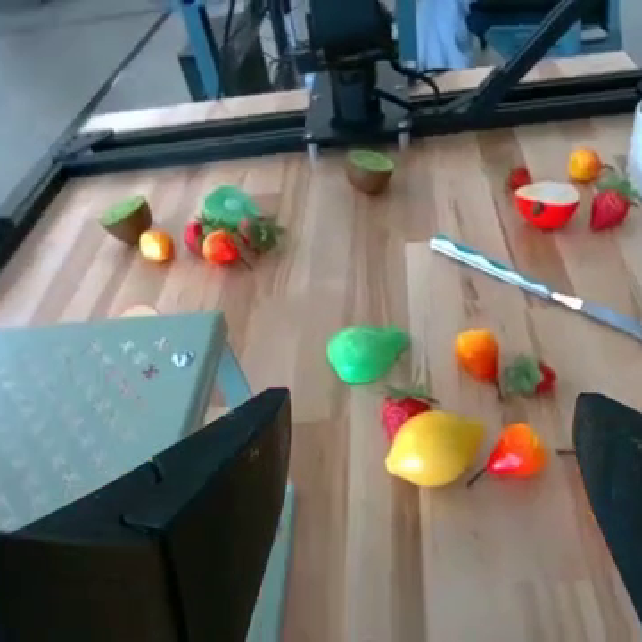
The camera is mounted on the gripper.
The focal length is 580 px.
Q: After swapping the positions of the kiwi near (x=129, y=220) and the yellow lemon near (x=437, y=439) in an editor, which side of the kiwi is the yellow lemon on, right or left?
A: left
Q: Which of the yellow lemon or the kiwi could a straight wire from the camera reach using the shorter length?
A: the yellow lemon
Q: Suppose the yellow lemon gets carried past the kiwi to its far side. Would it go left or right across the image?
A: left
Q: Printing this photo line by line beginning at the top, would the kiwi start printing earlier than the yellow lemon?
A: yes
